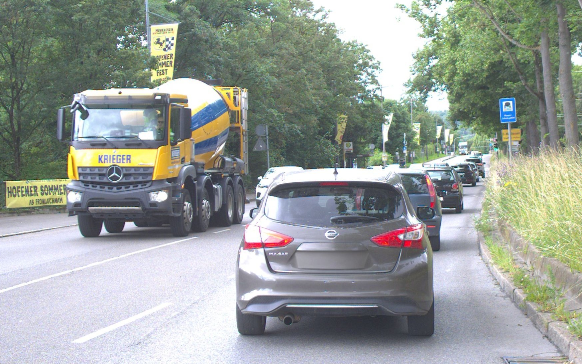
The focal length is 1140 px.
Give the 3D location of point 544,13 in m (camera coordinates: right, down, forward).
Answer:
(7.02, -4.63, 31.52)

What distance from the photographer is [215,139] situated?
91.5 ft

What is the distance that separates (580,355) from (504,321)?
8.10 ft

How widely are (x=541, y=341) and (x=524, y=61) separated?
35760 mm

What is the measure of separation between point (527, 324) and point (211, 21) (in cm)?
4557

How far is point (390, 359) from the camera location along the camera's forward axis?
9260mm

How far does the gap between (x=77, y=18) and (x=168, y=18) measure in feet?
23.9

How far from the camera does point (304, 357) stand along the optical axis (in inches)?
368

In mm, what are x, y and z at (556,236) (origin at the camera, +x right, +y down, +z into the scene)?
(3241, 658, 13892)

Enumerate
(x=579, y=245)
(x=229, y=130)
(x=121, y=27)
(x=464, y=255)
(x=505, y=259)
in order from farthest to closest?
(x=121, y=27), (x=229, y=130), (x=464, y=255), (x=505, y=259), (x=579, y=245)

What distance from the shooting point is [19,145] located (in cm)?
4511

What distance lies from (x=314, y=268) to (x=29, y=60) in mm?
36069

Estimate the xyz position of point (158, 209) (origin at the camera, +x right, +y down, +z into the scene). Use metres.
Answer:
(-2.86, 0.58, 24.47)

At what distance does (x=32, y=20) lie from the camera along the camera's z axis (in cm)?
4201

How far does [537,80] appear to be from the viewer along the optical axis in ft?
170

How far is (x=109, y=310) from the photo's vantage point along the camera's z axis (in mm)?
12252

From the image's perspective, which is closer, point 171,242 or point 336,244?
point 336,244

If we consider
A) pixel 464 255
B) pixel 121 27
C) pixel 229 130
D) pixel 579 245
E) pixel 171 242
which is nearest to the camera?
pixel 579 245

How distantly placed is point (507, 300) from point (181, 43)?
119 feet

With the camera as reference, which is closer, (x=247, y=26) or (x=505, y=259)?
(x=505, y=259)

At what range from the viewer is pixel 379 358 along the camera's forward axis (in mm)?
9240

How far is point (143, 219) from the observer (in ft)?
84.8

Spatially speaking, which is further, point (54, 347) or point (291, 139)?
point (291, 139)
